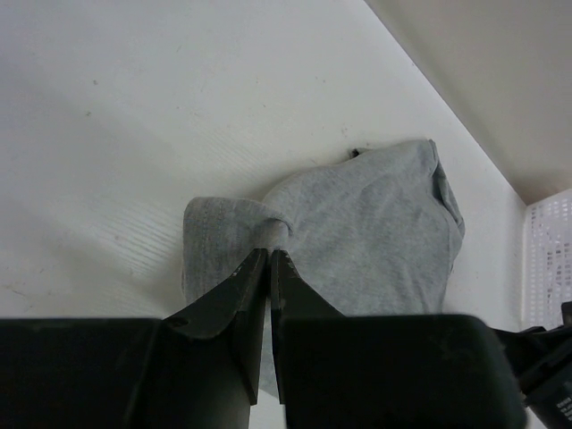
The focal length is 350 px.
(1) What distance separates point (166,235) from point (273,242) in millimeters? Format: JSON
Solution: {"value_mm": 124}
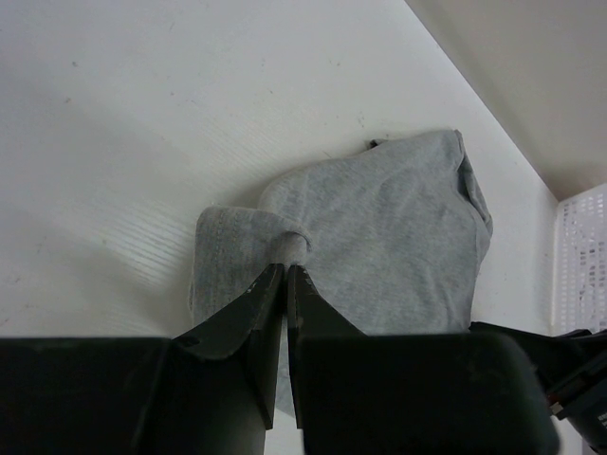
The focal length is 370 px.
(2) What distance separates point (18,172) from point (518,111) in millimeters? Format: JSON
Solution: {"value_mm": 672}
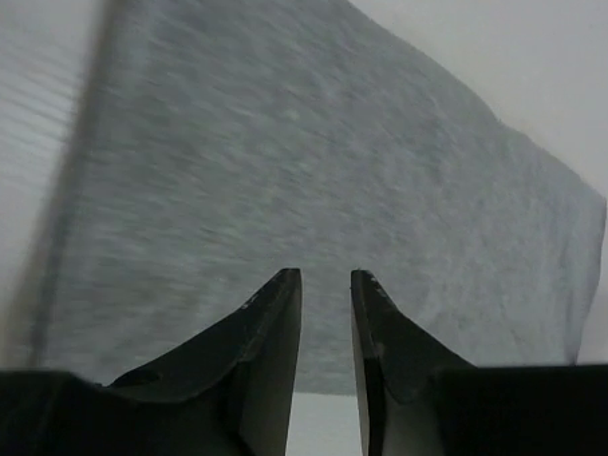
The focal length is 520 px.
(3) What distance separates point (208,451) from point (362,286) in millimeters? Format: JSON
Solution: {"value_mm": 67}
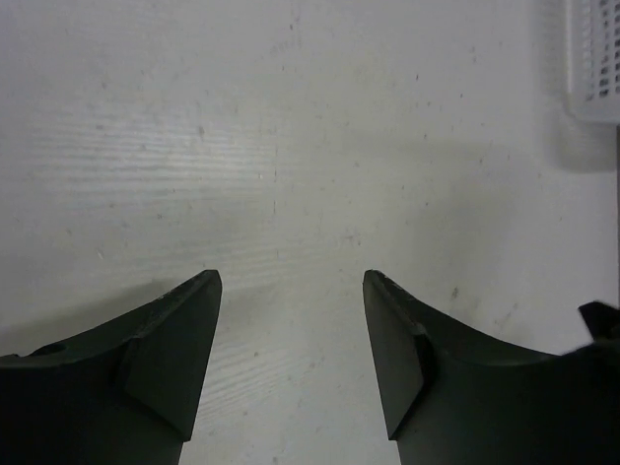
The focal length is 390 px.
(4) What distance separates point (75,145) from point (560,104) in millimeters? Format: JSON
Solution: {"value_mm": 438}
